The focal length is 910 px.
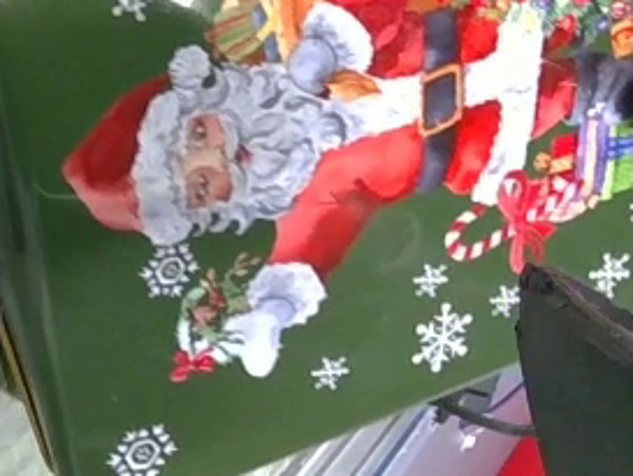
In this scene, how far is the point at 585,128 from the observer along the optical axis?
0.210 m

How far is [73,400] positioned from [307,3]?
0.086 m

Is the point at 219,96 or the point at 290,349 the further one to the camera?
the point at 290,349

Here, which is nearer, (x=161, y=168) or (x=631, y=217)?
(x=161, y=168)

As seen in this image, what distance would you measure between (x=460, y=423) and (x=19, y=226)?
50.3 centimetres

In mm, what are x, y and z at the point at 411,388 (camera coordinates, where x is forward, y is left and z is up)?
(215, -22, -35)

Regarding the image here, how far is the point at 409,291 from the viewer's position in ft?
0.662

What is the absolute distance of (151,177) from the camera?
0.523ft

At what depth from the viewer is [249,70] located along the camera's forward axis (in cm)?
16.0

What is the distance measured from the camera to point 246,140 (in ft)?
0.543

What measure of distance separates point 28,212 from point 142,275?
2.5cm

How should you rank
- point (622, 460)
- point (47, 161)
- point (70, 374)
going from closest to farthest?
point (622, 460) → point (47, 161) → point (70, 374)

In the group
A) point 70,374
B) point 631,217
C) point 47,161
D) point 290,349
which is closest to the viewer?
point 47,161

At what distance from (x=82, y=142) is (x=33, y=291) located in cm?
2.9

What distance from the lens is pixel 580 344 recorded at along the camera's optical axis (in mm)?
120

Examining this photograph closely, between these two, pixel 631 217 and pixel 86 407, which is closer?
pixel 86 407

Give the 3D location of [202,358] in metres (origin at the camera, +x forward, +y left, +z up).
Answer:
(0.182, 0.023, -0.024)

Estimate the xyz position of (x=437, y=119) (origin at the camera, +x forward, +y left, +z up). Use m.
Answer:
(0.186, -0.025, 0.024)

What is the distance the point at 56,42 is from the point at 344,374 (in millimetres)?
98

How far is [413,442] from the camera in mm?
534

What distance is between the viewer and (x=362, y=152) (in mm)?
179

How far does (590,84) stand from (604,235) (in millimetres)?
44

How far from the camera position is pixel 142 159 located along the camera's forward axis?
0.157 m
